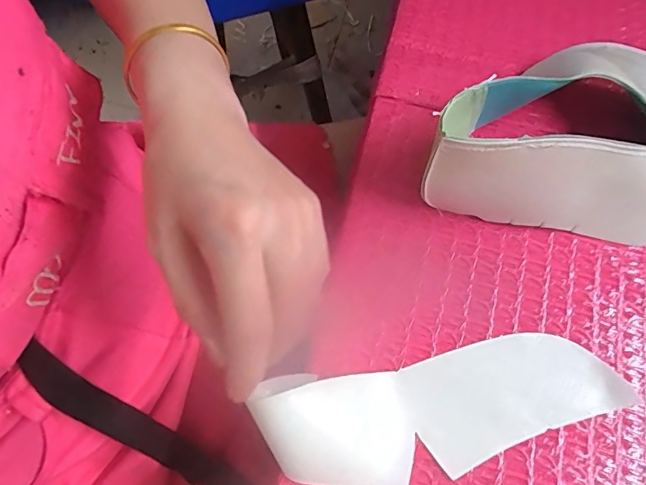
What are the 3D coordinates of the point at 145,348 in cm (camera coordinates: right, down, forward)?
(-12.9, 7.6, 33.0)

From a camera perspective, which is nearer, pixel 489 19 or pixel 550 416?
pixel 550 416

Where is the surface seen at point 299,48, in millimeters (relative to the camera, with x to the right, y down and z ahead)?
(-52, -443, 1000)

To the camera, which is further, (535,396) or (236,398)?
(535,396)

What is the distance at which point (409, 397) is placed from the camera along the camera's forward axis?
0.866 ft

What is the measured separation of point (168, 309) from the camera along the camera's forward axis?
13.67 inches

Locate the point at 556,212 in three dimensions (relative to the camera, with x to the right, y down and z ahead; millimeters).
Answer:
(160, -21, 301)

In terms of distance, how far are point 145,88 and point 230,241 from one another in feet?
0.314

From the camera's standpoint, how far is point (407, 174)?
1.086ft

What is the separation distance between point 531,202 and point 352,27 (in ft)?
4.973

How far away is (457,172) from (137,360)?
25.5 centimetres

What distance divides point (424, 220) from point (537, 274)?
8.4 centimetres

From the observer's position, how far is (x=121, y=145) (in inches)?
14.41

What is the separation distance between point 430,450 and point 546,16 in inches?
15.70

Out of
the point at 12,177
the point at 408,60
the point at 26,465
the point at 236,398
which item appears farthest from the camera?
the point at 408,60

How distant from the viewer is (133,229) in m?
0.332

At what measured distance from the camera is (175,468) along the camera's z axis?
1.149 feet

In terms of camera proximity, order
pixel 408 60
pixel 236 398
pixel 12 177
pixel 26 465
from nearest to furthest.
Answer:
pixel 236 398, pixel 12 177, pixel 26 465, pixel 408 60

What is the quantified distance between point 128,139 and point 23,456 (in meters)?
0.239

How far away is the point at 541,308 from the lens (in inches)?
11.44

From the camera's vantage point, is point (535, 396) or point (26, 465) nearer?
point (535, 396)

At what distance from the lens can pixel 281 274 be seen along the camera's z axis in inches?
6.63

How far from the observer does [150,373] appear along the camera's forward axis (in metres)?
0.335
